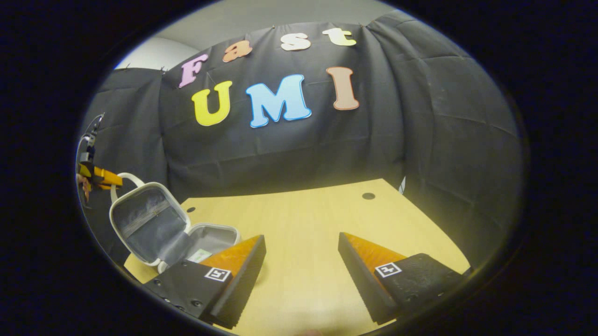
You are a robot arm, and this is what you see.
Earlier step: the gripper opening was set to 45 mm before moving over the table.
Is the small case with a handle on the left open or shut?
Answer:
It is open.
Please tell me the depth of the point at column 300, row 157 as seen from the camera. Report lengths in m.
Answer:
Close to 0.816 metres.
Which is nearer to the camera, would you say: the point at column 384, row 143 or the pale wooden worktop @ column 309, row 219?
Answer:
The pale wooden worktop @ column 309, row 219 is nearer.
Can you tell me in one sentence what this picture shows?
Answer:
A fisheye view of a two-fingered gripper over a pale wooden desk with an open grey case on its left, in front of a black curtain with colourful letters spelling "Fast UMI".
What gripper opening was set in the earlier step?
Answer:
45 mm
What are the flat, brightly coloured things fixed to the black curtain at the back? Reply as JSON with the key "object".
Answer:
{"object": "letters"}
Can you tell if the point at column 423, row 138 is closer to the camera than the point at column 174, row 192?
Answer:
yes
